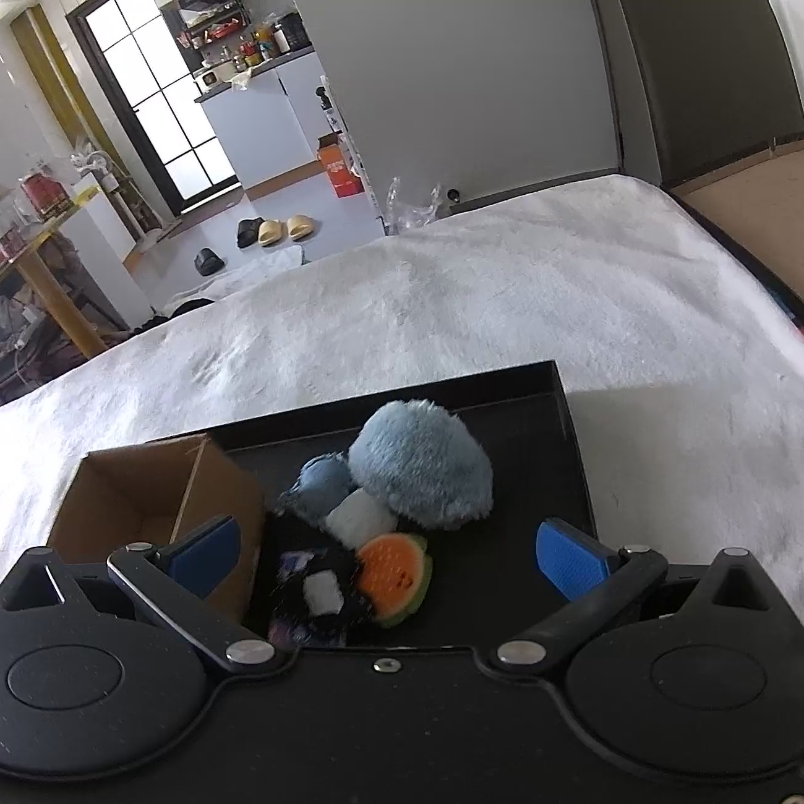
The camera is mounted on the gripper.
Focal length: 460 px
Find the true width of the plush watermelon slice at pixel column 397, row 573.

Around 4.0 centimetres.

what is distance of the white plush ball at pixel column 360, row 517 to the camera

Around 27.9 centimetres.

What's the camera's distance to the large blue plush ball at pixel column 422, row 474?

Around 24.5 centimetres.

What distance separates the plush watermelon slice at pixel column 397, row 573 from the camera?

Around 24.2 centimetres.

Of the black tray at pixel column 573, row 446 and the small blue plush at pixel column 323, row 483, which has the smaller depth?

The black tray.

